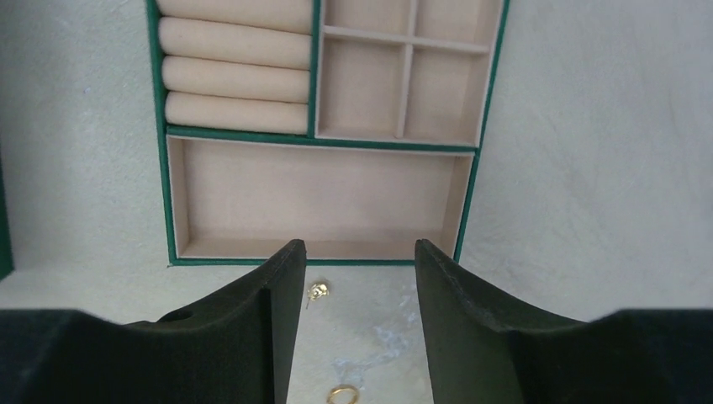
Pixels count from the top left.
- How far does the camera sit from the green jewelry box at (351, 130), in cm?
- around 19.4 centimeters
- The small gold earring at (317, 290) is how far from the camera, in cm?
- around 22.5 centimeters
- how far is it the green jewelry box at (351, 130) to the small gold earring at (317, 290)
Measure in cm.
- around 10.0 centimeters
